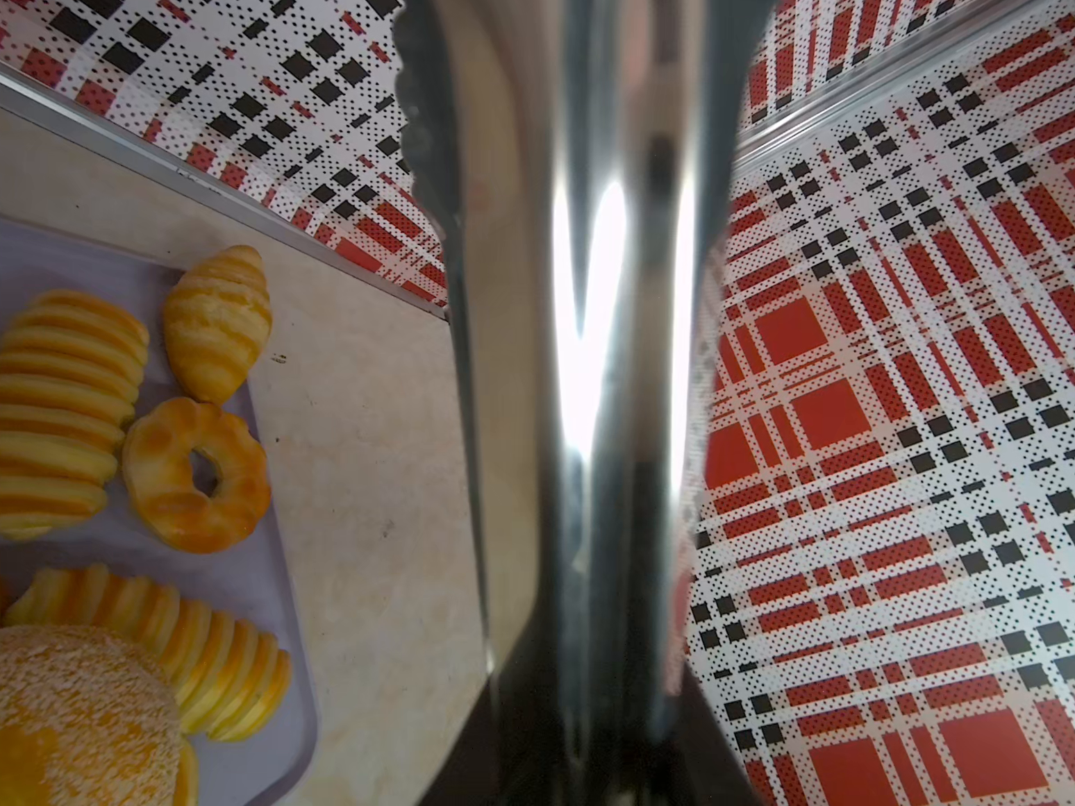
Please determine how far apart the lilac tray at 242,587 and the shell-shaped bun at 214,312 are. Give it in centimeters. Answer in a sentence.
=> The Euclidean distance from the lilac tray at 242,587 to the shell-shaped bun at 214,312 measures 19.4 cm.
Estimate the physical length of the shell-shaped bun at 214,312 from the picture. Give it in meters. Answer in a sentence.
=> The maximum extent of the shell-shaped bun at 214,312 is roughly 0.107 m.
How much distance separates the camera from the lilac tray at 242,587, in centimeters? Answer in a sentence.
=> The range from the camera to the lilac tray at 242,587 is 34.6 cm.
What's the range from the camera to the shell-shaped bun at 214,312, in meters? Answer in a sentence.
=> The distance from the camera to the shell-shaped bun at 214,312 is 0.356 m.
